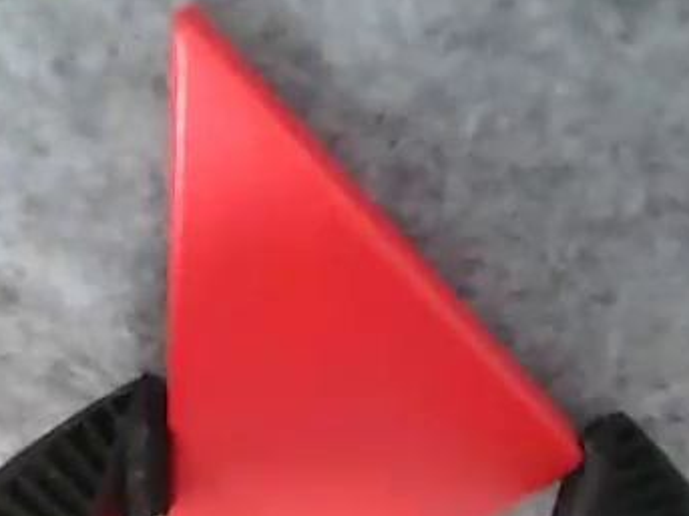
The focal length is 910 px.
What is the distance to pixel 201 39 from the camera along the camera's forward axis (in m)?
0.090

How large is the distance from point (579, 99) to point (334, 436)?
4.7cm

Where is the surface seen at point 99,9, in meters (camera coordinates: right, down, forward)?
(-0.025, -0.026, 0.092)

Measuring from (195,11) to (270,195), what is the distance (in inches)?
0.80

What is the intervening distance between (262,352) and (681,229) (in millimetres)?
49

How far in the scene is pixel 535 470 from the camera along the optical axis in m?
0.113

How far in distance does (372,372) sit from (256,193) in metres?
0.025

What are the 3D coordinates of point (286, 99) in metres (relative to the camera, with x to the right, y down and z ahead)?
(-0.006, -0.017, 0.098)

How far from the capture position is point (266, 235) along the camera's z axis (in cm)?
9.7

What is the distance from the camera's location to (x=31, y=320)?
0.352 ft

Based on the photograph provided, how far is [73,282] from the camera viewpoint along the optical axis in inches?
4.16

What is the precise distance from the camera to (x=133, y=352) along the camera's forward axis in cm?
11.0

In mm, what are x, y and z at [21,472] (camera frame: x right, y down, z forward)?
(-35, 23, 96)

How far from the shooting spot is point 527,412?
0.109m

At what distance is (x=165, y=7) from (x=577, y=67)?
43 millimetres

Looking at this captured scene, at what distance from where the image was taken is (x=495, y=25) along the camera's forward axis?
97 millimetres

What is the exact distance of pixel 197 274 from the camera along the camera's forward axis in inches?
3.89

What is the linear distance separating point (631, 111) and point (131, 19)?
2.13 inches
